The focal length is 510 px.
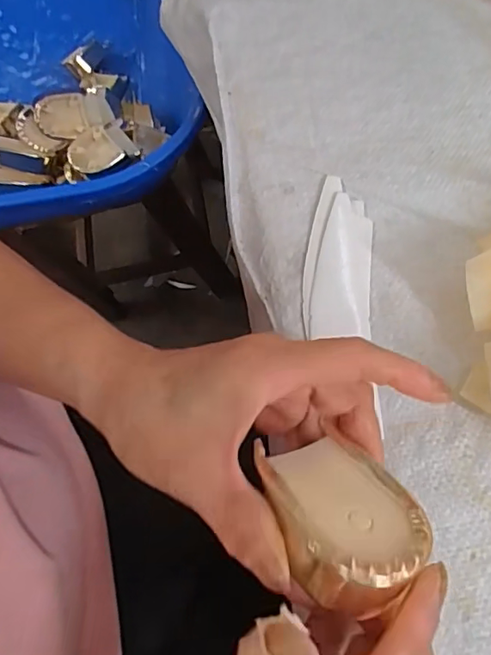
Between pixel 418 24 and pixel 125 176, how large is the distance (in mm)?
273

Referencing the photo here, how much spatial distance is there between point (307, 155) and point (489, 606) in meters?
0.27

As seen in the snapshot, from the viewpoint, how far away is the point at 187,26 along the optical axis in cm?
38.9

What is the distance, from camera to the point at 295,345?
20.5 centimetres

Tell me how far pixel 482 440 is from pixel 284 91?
0.26 meters

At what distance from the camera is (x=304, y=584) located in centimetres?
18.8

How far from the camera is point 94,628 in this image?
300 mm

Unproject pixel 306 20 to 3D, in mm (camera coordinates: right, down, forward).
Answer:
(48, -236, 357)

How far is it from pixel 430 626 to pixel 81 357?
171mm

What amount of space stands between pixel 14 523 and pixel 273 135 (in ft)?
0.84

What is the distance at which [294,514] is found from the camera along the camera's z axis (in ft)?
0.64

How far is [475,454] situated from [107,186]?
35.8 cm

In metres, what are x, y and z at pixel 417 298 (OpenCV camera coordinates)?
(0.103, -0.018, 0.290)

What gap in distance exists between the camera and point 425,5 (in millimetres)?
358

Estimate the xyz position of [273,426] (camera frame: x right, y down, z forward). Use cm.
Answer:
(1.6, 4.3, 24.3)

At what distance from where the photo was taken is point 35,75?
2.333ft

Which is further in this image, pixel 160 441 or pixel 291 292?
pixel 291 292

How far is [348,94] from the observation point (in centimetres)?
33.8

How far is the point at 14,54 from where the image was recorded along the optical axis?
0.72 m
